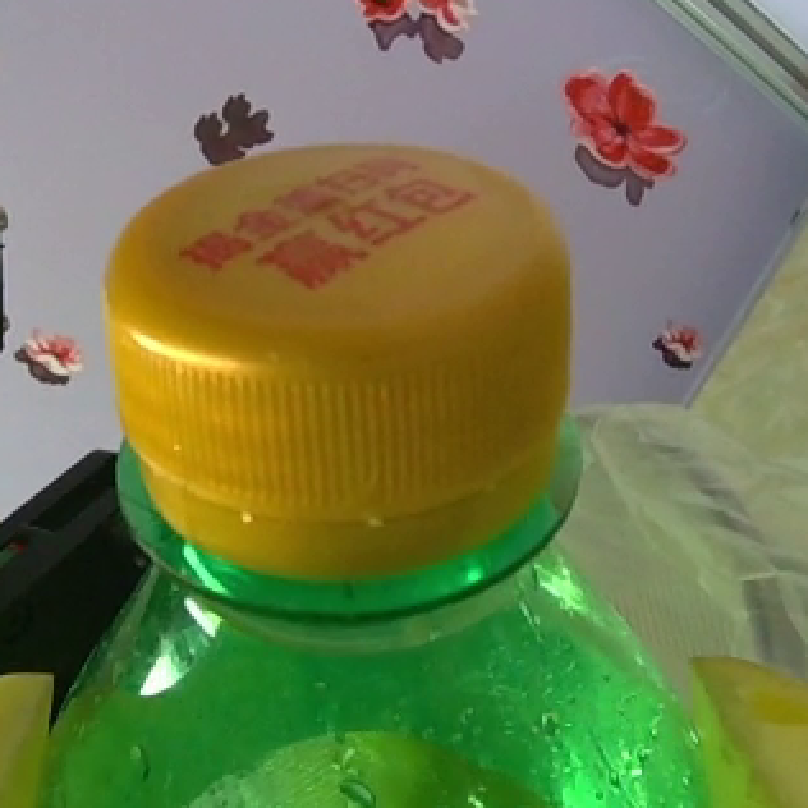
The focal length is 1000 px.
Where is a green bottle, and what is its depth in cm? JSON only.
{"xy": [359, 719], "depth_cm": 7.7}
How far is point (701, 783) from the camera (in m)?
0.09
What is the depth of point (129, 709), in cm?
8.3
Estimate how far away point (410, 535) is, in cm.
7.0
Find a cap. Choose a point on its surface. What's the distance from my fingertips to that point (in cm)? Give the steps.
Where the fingertips would meet: pixel (370, 721), depth ≈ 9.3 cm
Cap: pixel (341, 318), depth ≈ 6.6 cm
Ahead = object depth - fingertip depth = 6.6 - 9.3 = -2.7 cm
Right of the fingertips ≈ -0.2 cm
Down from the fingertips ≈ -3.7 cm
Distance = sqrt(ahead^2 + right^2 + down^2) = sqrt((-2.7)^2 + (-0.2)^2 + (-3.7)^2) = 4.6 cm
